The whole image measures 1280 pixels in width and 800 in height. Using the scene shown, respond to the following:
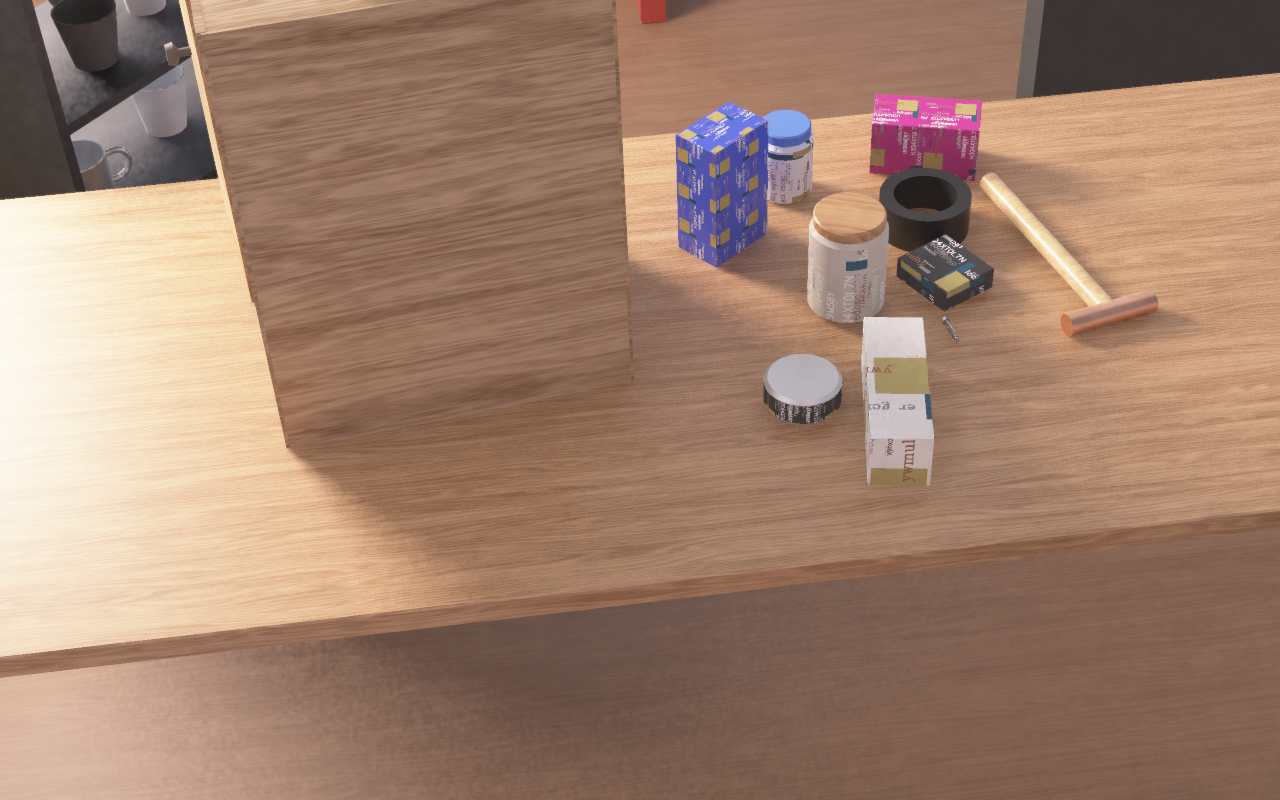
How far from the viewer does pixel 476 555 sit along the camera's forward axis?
1.900 metres

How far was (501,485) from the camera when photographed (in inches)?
77.72

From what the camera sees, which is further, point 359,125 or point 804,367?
point 804,367

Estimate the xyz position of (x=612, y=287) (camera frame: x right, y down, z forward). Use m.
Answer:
(-0.029, -0.119, 1.997)

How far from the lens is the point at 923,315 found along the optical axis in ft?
7.082

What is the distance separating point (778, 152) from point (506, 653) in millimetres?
1004

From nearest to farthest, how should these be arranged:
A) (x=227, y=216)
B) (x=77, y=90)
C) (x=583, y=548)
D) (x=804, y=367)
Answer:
(x=583, y=548) → (x=804, y=367) → (x=227, y=216) → (x=77, y=90)

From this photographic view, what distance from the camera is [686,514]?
1.933 m

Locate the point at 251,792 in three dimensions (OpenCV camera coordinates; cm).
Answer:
(-56.1, 56.7, 272.1)

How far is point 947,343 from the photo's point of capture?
6.956 feet

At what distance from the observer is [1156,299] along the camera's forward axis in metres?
2.130

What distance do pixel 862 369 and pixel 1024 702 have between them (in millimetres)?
927

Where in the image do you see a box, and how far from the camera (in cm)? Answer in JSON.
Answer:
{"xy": [722, 183], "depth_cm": 216.6}

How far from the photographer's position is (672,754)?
9.007ft

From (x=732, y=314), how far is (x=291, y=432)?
0.522 meters

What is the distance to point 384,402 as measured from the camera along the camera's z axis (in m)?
2.018

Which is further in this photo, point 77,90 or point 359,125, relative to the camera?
point 77,90

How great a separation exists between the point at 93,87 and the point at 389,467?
0.907 meters
